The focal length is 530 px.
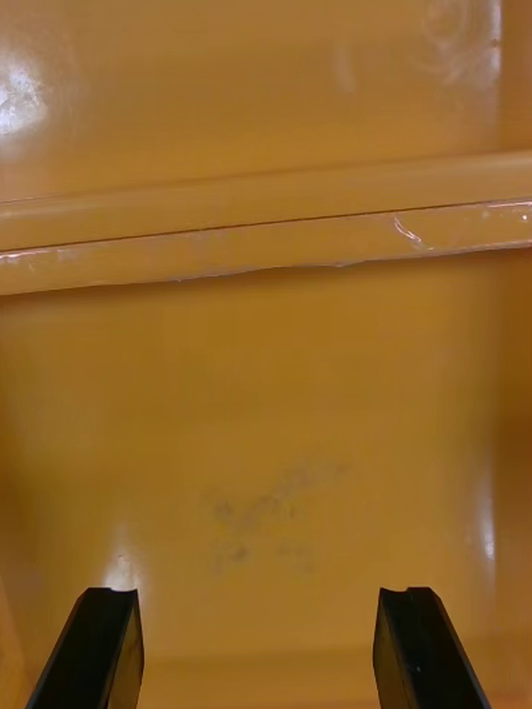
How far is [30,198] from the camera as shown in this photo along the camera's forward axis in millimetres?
239

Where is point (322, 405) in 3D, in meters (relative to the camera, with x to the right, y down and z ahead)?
(0.028, 0.025, 0.266)

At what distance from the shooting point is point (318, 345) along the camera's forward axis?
0.258 meters

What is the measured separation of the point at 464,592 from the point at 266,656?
11.9 centimetres

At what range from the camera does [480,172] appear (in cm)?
17.3

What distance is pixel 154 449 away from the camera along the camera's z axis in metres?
0.273

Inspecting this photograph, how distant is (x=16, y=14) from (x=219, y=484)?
0.235 m

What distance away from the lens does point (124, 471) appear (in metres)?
0.276

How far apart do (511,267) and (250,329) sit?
126 millimetres

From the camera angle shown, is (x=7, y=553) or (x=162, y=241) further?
(x=7, y=553)

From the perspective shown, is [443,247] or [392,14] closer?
[443,247]

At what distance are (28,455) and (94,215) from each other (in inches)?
6.06

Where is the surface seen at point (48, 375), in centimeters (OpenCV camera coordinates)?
(-10.9, 1.1, 26.3)

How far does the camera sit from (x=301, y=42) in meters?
0.221

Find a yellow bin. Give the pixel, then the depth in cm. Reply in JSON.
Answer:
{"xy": [273, 429], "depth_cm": 26.9}

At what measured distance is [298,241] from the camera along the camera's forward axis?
180 mm

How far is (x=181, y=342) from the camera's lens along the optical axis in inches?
10.14

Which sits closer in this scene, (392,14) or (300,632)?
(392,14)
